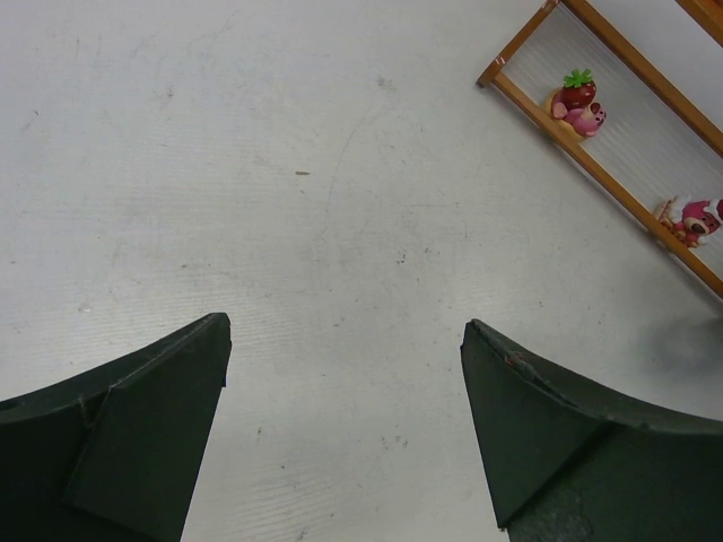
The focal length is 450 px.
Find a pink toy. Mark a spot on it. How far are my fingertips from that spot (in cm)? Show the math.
Where the fingertips would meet: pixel (344, 327), depth: about 14.9 cm
Pink toy: pixel (691, 220), depth: about 43.7 cm
Forward = object depth - fingertip depth = 43.7 - 14.9 = 28.8 cm
Right of the fingertips: about 33.6 cm
Down from the fingertips: about -7.2 cm
Distance = sqrt(forward^2 + right^2 + down^2) = sqrt(28.8^2 + 33.6^2 + (-7.2)^2) = 44.8 cm
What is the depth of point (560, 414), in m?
0.078
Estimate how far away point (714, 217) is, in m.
0.424
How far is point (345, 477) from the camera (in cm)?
33.1
